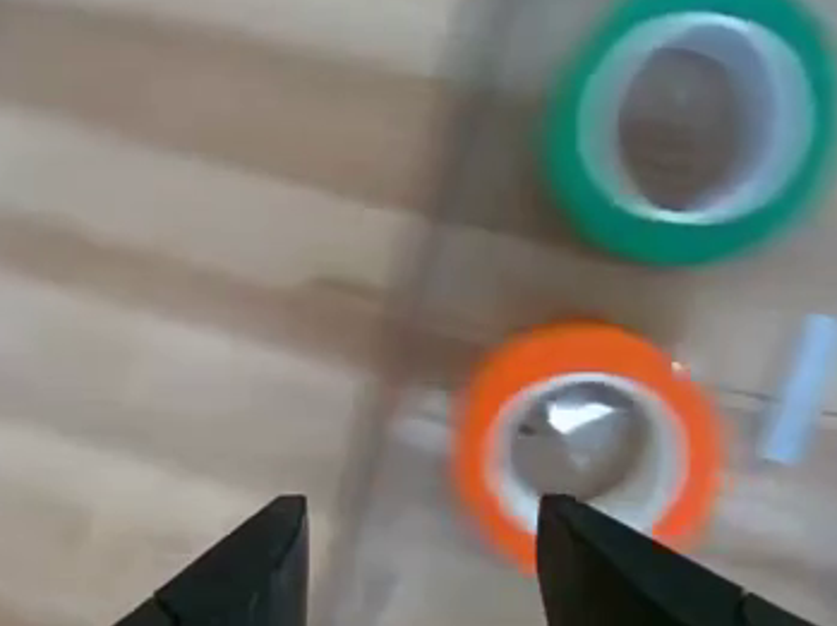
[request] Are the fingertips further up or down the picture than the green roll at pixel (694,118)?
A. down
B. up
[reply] A
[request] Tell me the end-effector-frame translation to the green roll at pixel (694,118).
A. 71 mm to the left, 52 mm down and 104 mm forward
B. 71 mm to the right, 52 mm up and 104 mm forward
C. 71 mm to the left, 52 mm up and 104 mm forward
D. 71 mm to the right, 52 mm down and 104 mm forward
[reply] B
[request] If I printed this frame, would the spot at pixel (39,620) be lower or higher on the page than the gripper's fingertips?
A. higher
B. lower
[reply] B
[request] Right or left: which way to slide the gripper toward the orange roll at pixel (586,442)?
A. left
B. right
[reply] B
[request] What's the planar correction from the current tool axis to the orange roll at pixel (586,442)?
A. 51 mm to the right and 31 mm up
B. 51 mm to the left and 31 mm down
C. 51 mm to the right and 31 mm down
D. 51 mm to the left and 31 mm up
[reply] C
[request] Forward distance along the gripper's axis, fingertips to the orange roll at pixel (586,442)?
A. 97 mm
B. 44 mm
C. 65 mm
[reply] A
